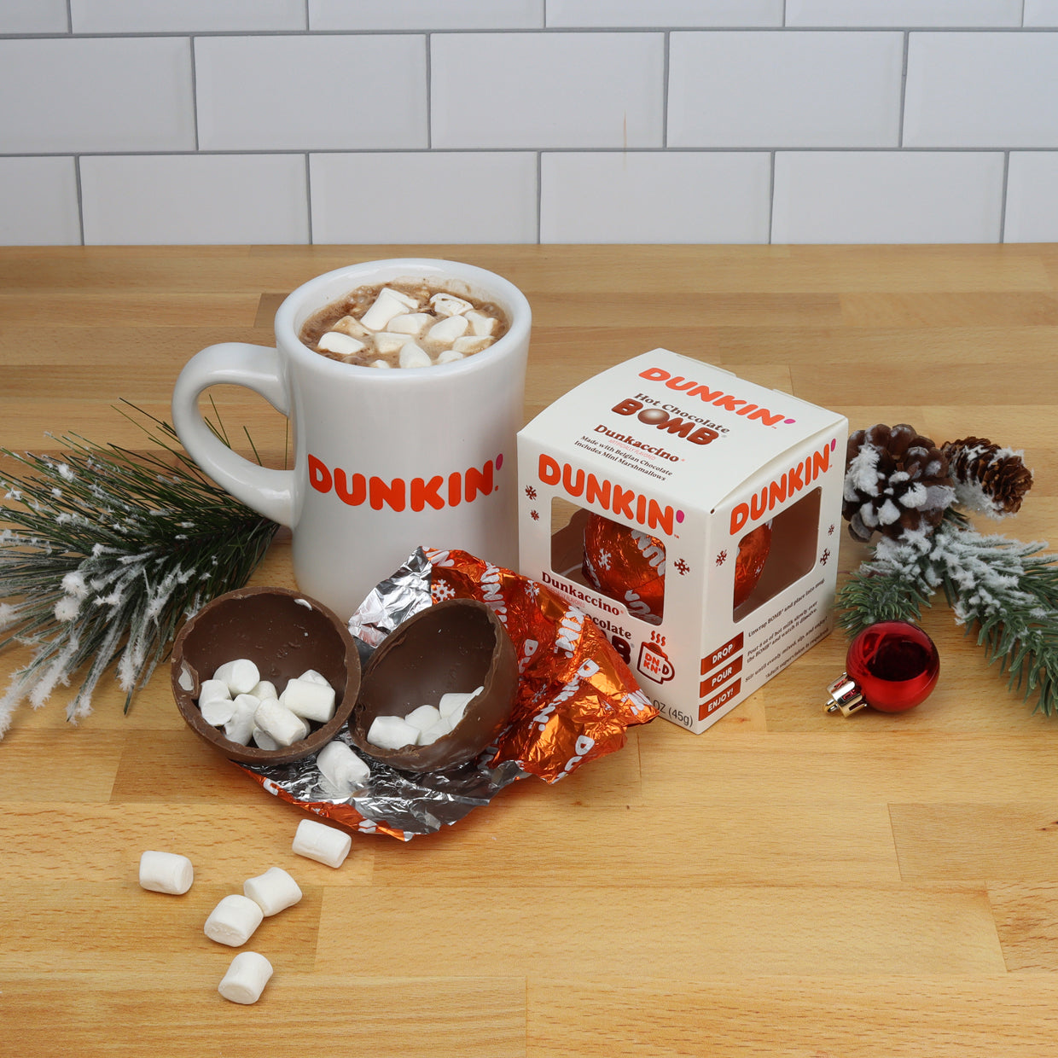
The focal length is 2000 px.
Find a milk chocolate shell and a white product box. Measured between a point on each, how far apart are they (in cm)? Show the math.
Milk chocolate shell: pixel (274, 655), depth ~ 65.7 cm
White product box: pixel (693, 514), depth ~ 61.4 cm
Offset across the image ~ 14.1 cm
Depth offset = 65.7 - 61.4 = 4.3 cm
Distance = sqrt(offset across the image**2 + depth offset**2) = sqrt(14.1**2 + 4.3**2) = 14.7 cm
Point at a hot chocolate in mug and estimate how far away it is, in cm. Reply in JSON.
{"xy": [375, 436], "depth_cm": 65.0}
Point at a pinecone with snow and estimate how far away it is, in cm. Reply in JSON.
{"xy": [894, 483], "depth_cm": 69.8}
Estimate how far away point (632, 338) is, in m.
0.859
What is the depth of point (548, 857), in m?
0.614
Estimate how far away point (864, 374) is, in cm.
82.8
